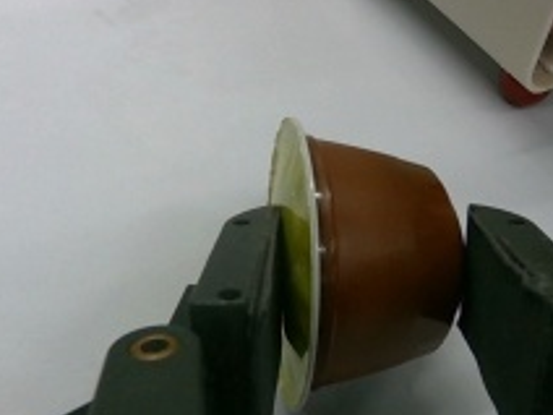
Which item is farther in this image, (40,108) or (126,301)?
(40,108)

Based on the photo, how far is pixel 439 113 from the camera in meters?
0.179

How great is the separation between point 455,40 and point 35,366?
0.567ft

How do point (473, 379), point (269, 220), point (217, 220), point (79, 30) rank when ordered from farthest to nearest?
point (79, 30) → point (217, 220) → point (473, 379) → point (269, 220)

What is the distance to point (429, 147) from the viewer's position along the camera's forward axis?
168mm

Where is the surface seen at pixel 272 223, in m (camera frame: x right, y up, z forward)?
(0.000, -0.003, 0.097)

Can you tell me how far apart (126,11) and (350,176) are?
0.159 meters

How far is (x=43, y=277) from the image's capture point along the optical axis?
13.9 cm

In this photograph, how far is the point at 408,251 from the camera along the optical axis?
0.088 m

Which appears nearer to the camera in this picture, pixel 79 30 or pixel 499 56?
pixel 499 56

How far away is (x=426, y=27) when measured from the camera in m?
0.213

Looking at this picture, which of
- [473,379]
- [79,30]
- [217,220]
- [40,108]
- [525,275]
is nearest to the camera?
[525,275]

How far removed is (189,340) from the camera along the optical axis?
7.1cm

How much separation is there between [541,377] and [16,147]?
15.1 centimetres

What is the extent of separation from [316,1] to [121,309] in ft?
0.486

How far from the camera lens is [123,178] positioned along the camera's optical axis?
0.160 metres

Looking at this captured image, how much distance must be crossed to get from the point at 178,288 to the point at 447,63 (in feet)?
0.409

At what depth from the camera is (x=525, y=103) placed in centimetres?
17.8

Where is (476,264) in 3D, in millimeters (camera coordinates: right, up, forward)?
(33, -9, 90)

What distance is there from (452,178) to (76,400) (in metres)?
0.111

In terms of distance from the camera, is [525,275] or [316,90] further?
[316,90]

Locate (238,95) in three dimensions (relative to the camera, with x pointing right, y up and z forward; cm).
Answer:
(-1.2, 3.6, 18.5)

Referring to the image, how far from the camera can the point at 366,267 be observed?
0.085m
